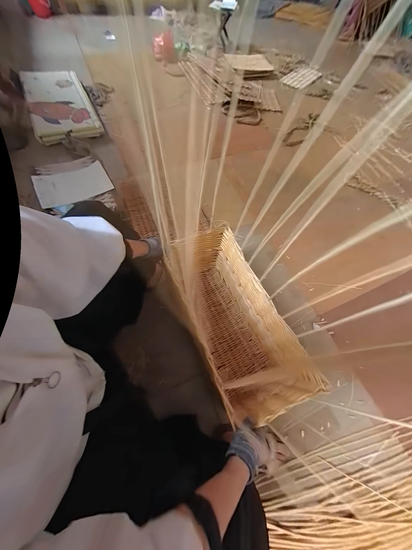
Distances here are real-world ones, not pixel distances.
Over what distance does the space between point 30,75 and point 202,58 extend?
4.332 feet

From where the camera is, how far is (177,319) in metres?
0.829

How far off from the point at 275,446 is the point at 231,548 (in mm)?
424

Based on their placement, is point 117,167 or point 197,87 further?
point 197,87

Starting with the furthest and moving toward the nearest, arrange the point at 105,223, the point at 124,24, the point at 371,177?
the point at 124,24
the point at 371,177
the point at 105,223

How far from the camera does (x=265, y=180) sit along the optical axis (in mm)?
1430

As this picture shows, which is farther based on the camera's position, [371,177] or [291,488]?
[371,177]

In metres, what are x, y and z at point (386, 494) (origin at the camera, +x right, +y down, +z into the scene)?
(0.559, 0.679, 0.589)

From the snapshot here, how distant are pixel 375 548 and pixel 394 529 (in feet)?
0.260

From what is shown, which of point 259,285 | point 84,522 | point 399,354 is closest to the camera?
point 84,522

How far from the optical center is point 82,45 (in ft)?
5.037

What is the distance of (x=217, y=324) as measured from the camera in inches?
31.83

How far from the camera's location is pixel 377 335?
2.900 feet

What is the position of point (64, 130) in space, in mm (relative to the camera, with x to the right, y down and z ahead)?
(-806, -820, 1082)

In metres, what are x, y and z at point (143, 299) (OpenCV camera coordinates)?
(-0.269, 0.104, 0.818)

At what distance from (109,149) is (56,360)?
4.067 ft

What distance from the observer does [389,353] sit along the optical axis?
0.835 metres

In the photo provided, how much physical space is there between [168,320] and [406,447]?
971 millimetres

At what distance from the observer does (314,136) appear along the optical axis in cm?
34.1

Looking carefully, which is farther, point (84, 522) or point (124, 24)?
point (124, 24)

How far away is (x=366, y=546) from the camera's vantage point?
53.1 centimetres

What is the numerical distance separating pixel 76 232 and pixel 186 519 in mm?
467

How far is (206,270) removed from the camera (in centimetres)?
89.3
